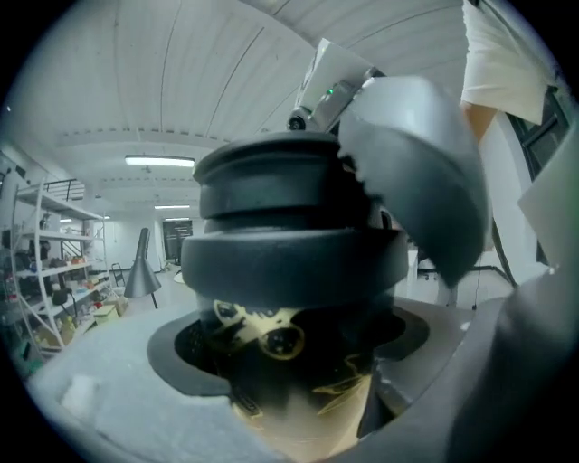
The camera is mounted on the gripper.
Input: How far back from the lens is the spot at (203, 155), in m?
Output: Approx. 2.08 m.
